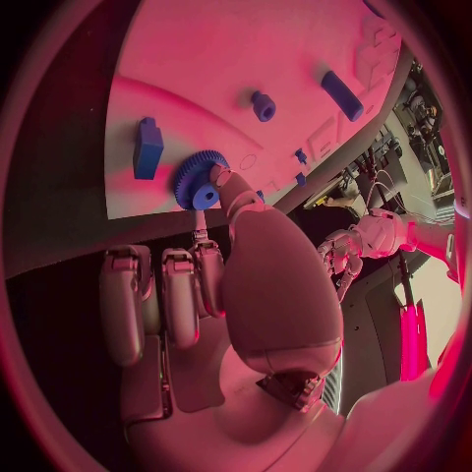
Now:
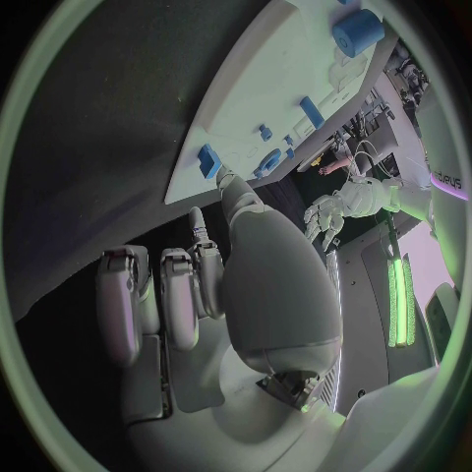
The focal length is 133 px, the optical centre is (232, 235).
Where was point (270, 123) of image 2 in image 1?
[276, 104]
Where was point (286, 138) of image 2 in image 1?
[298, 153]
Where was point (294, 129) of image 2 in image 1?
[308, 142]
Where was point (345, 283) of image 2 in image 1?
[348, 328]
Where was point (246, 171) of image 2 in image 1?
hidden
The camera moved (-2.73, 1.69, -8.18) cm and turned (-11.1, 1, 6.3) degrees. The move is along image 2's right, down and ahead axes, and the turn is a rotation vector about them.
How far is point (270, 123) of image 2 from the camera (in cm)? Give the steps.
In image 1: (276, 104)
Lens distortion: too large to triangulate
Estimated depth ≈ 14.8 cm
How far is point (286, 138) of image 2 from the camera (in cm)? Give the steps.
In image 1: (298, 153)
Lens distortion: too large to triangulate
Estimated depth ≈ 23.8 cm
